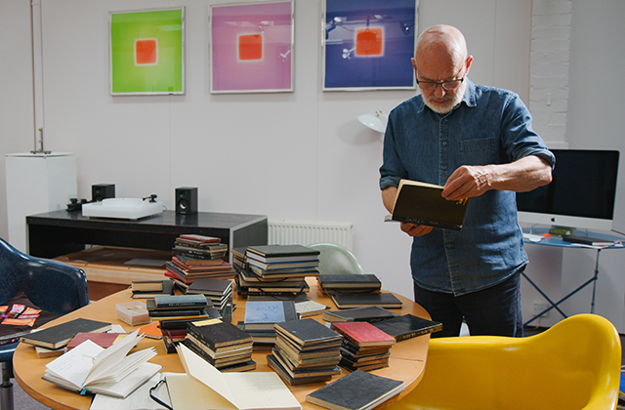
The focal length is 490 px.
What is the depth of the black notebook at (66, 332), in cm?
146.2
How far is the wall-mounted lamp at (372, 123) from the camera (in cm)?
351.8
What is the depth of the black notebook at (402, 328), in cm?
155.8
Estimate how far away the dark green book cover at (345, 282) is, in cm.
191.9
